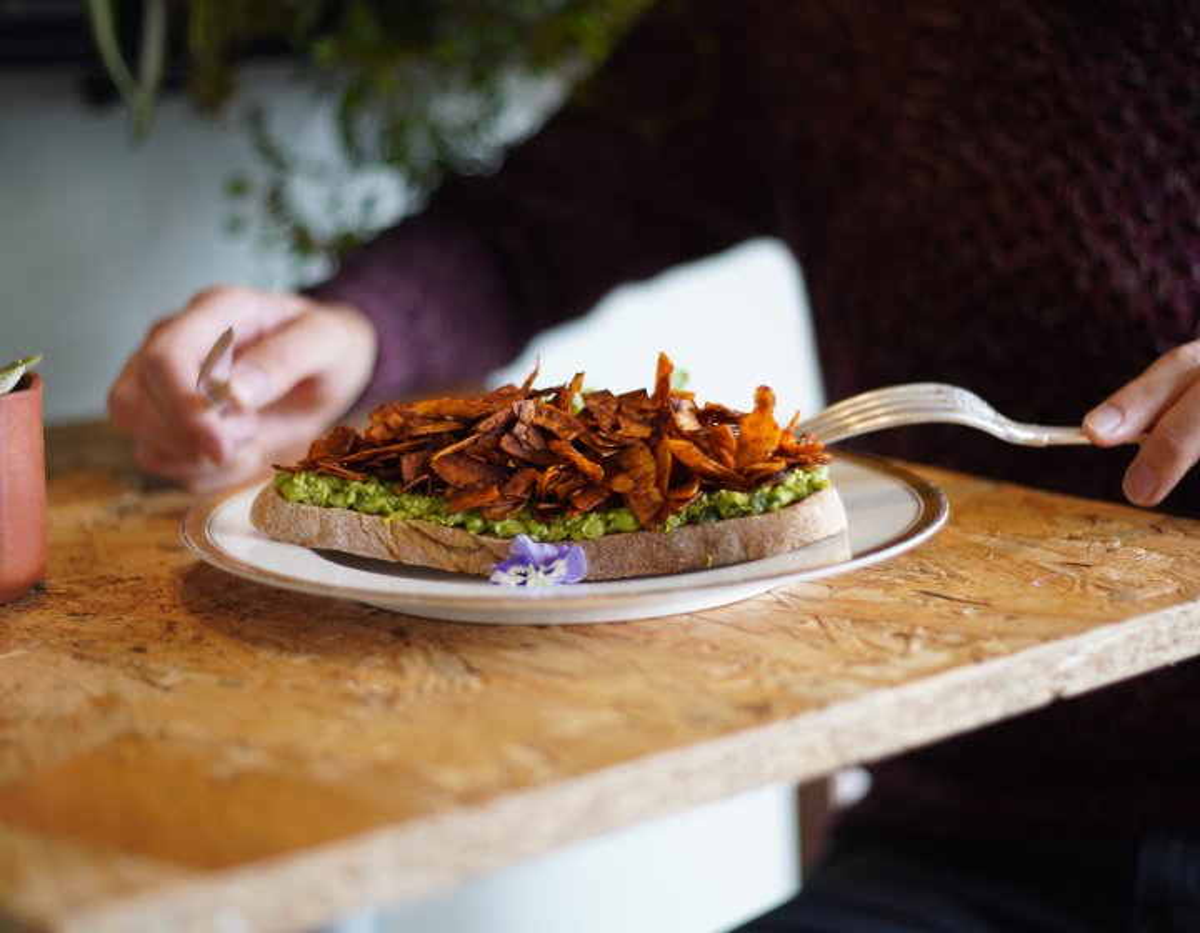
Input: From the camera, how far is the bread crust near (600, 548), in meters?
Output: I'd estimate 0.638 m.
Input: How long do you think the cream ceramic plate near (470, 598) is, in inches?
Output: About 9.2 in, I think.
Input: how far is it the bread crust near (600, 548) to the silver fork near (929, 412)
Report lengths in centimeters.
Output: Looks like 13.4 cm.
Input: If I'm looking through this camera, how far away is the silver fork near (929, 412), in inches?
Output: The camera is 27.2 in from the silver fork near (929, 412).
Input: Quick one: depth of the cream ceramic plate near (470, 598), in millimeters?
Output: The cream ceramic plate near (470, 598) sits about 584 mm away.
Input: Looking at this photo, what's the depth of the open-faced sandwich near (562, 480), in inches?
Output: 25.3 in, roughly.
